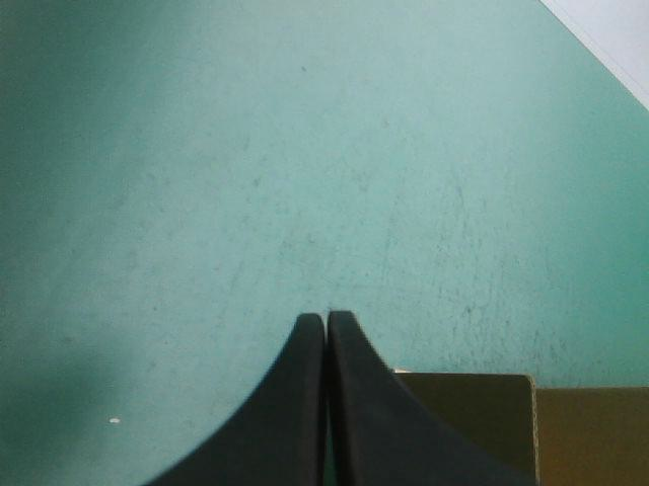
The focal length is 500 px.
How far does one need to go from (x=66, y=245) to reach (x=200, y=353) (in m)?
0.074

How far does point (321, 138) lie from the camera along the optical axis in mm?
298

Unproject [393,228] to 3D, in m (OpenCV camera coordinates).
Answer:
(0.046, 0.006, 0.312)

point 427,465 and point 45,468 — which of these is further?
point 45,468

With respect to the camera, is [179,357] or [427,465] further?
[179,357]

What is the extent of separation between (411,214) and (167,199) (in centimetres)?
15.7

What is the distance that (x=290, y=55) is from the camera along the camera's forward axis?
0.300 meters

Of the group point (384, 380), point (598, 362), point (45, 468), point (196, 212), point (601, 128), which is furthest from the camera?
point (601, 128)

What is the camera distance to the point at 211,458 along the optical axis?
0.064 metres

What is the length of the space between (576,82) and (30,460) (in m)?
0.519

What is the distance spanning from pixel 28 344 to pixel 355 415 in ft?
0.551

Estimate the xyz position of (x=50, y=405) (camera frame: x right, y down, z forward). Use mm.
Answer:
(-103, 72, 193)

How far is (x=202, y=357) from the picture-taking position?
0.750 feet

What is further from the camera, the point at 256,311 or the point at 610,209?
the point at 610,209

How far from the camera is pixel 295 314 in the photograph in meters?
0.260

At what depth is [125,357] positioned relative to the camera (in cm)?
21.1

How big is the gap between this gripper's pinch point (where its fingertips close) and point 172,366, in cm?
12.5

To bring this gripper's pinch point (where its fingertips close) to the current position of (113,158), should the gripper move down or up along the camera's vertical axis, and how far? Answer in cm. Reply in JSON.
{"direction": "up", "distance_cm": 5.9}

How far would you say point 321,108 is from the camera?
0.303 meters

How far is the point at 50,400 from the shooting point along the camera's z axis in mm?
193

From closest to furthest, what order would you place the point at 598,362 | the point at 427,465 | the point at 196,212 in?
1. the point at 427,465
2. the point at 196,212
3. the point at 598,362

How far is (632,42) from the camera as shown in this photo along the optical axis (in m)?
0.520

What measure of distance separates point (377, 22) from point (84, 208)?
0.771 feet

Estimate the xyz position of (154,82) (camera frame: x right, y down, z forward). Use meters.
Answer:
(-0.081, -0.067, 0.248)

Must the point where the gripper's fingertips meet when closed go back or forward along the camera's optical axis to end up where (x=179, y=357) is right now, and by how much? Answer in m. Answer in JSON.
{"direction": "forward", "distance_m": 0.103}

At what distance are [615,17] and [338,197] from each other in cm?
40.0

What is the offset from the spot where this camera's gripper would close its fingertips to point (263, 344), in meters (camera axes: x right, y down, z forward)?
(-0.030, 0.031, 0.126)
